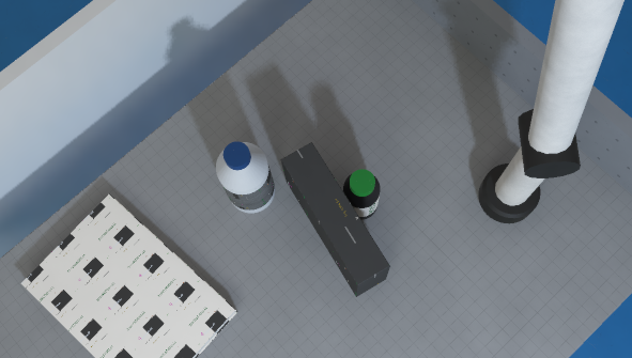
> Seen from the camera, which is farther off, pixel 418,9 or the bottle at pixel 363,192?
Pixel 418,9.
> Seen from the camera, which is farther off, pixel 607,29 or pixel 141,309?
Pixel 141,309.
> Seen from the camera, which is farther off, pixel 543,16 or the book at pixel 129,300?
Pixel 543,16.
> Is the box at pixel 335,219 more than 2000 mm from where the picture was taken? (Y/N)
N.
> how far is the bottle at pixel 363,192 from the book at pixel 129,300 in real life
~317 mm.
